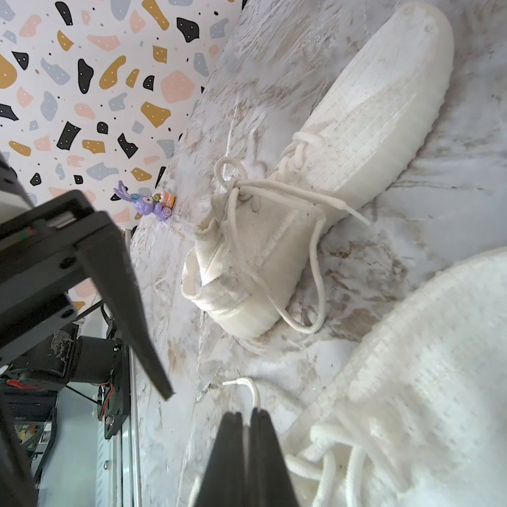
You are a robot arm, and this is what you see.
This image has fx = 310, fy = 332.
What's the along-axis gap between the gripper tips and the small purple toy at (146, 206)?
40.5 cm.
left/right distance from the fingertips to the small purple toy at (146, 206)
Left by 16.3 cm.
